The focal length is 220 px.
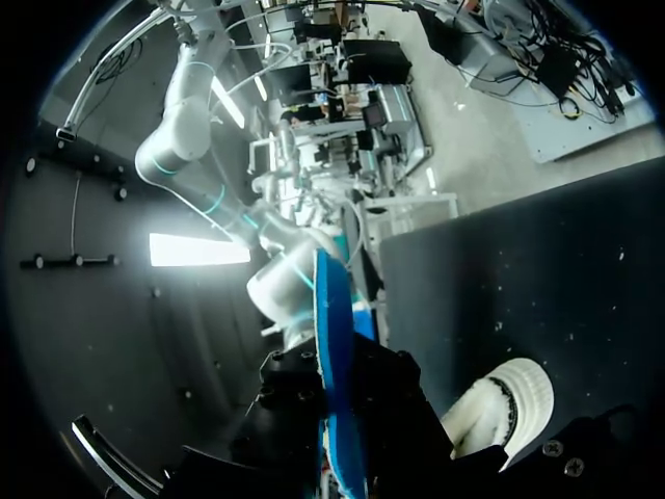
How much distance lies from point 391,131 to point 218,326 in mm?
3769

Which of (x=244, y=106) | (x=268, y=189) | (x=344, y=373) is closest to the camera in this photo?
(x=344, y=373)

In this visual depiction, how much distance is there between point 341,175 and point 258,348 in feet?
13.414

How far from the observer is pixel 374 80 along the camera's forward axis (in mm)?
1486

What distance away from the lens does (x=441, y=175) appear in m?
1.451

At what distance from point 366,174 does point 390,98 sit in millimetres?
1616

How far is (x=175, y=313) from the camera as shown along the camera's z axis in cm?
230.8

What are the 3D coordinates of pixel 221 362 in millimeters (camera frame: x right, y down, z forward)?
(-2021, 1846, 3119)

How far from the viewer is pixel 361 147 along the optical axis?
217.3cm

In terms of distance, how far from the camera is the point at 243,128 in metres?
3.890

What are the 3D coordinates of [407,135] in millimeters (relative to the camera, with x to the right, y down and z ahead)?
(622, -1074, 1690)

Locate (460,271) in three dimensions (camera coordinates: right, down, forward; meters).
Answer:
(0.147, 0.019, 0.235)

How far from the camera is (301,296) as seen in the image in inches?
14.20

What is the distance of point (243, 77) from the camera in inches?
137.91

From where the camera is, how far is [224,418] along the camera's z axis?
2672 millimetres

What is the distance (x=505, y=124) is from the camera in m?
0.661

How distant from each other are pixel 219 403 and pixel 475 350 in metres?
4.081

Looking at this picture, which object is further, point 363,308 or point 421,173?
point 421,173

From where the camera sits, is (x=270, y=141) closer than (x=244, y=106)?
Yes

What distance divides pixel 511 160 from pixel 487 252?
37.73 inches

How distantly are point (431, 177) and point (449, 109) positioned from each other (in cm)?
62.9

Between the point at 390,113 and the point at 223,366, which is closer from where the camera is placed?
the point at 390,113

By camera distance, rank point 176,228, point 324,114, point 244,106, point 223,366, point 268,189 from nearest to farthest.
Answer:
point 268,189 < point 324,114 < point 176,228 < point 223,366 < point 244,106
